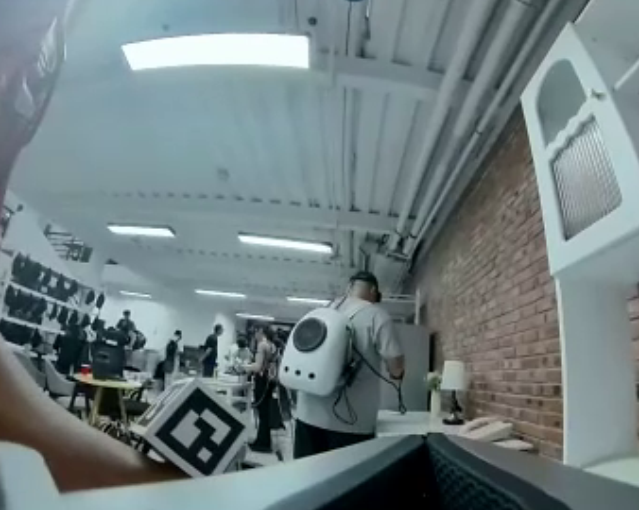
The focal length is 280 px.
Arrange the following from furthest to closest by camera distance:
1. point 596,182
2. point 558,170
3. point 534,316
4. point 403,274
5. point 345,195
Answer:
point 403,274, point 345,195, point 534,316, point 558,170, point 596,182

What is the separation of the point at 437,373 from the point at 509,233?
1.083 metres

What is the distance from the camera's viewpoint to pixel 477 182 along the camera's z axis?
1.882 m

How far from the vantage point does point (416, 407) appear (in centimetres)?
221.2

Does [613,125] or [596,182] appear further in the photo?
[596,182]

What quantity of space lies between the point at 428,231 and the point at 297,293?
2.710 m

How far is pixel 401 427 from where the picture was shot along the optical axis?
1335mm

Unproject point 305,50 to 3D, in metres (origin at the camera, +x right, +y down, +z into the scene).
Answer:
(-0.142, -1.081, 1.453)

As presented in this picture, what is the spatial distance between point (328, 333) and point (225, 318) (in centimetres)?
469.2

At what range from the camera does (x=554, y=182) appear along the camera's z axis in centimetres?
54.1

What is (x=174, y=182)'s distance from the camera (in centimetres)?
364.0

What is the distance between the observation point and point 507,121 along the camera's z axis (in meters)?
1.465

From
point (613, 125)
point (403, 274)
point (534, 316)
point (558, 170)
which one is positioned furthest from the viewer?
point (403, 274)

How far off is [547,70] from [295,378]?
5.143ft

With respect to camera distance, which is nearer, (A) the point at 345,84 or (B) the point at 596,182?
(B) the point at 596,182

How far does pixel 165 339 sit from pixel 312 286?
3.115m

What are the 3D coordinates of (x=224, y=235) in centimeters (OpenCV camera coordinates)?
(-148.6, -31.7, 472.2)

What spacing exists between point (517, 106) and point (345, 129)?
1.392 m

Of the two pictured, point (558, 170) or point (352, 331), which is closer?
point (558, 170)

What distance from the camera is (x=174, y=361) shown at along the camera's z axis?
17.504 feet

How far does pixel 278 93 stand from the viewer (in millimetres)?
2226

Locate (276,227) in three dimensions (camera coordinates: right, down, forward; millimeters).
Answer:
(-584, -375, 4155)

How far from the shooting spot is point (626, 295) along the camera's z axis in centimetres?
45.4
